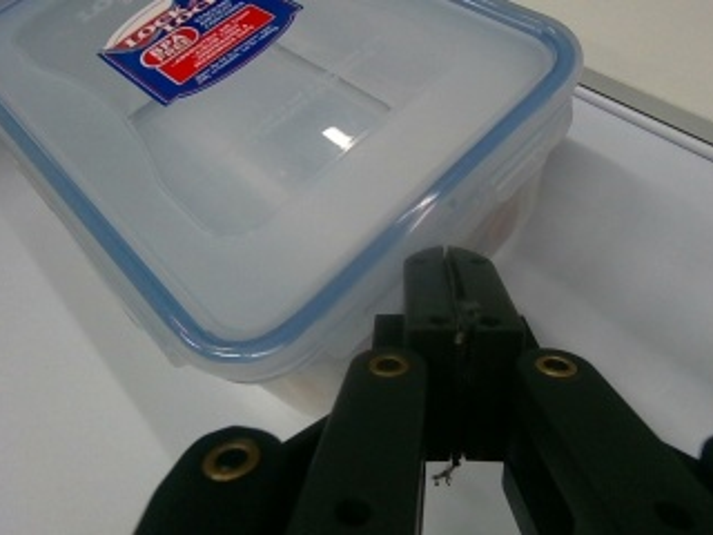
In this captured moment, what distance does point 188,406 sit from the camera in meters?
0.166

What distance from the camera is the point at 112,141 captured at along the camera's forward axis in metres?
0.136

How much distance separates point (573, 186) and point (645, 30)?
80mm

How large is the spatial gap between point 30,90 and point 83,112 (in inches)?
1.00

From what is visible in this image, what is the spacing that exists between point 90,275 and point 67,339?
28 mm

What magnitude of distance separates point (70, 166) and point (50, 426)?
0.095 metres

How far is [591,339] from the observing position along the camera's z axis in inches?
5.77

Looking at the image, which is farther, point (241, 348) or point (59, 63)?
point (59, 63)

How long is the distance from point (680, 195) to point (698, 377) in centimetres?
6.8

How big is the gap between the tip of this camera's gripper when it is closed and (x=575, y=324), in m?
0.067

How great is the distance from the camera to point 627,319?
14.7 centimetres

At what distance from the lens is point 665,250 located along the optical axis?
0.155 m

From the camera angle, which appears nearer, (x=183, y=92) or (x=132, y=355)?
(x=183, y=92)

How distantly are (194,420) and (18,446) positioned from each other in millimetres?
63

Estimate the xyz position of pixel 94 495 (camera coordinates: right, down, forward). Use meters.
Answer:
(-0.081, 0.072, 0.158)

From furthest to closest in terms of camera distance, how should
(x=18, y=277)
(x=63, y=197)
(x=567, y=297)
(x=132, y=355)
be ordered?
(x=18, y=277) > (x=132, y=355) > (x=567, y=297) > (x=63, y=197)

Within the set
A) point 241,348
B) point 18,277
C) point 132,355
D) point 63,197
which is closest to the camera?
point 241,348

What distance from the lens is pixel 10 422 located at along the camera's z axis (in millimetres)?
178

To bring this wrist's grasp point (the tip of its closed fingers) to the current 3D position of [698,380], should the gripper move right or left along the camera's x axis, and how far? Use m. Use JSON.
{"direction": "right", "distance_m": 0.082}

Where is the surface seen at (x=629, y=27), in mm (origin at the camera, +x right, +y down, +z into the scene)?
(115, -101, 194)

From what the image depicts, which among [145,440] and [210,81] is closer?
[210,81]

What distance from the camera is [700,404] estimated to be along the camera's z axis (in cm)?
13.0

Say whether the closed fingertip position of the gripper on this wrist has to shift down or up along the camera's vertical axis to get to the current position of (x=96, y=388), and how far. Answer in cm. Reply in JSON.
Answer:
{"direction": "down", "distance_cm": 3.6}

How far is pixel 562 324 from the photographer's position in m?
0.151

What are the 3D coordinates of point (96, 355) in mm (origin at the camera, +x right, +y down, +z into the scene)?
(-94, 32, 185)

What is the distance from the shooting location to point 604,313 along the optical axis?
15.0 centimetres

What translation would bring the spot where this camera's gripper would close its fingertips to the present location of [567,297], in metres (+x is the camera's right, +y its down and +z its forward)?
(0.052, 0.004, 0.044)
